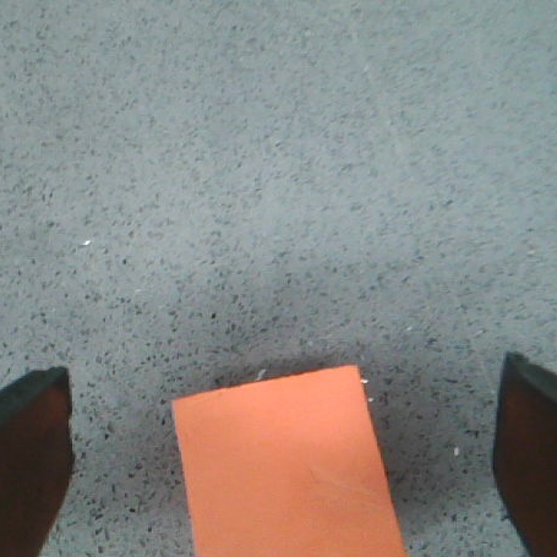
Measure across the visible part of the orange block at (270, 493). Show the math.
Actual span ≈ 5.7 cm
Edge pixels: (189, 509), (383, 473)
Span in pixels = sqrt((383 - 189)^2 + (509 - 473)^2) = 197 px
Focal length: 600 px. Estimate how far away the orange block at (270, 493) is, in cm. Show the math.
Distance from the camera = focal length * actual span / span in pixels = 600 * 5.7 / 197 = 17.4 cm
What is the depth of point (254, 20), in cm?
33.2
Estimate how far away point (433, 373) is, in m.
0.257
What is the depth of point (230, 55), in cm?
32.0
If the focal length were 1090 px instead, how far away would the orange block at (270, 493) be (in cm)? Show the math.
Distance from the camera = focal length * actual span / span in pixels = 1090 * 5.7 / 197 = 31.5 cm
